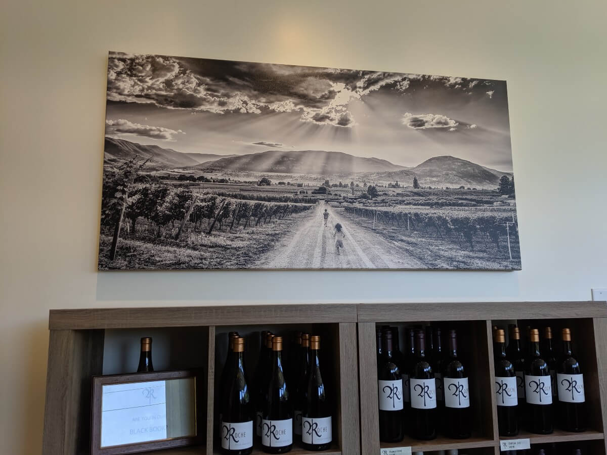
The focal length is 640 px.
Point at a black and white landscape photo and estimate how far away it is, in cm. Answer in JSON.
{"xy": [304, 167], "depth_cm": 194.1}
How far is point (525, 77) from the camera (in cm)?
213.4
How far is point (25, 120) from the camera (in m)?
1.837
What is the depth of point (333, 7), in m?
2.064
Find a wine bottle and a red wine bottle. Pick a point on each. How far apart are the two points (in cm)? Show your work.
Wine bottle: pixel (316, 405), depth ~ 167.5 cm
Red wine bottle: pixel (389, 394), depth ~ 167.8 cm
Difference across the image ~ 19.5 cm
Depth difference = 167.8 - 167.5 = 0.3 cm
Distance = sqrt(difference across the image**2 + depth difference**2) = sqrt(19.5**2 + 0.3**2) = 19.5 cm
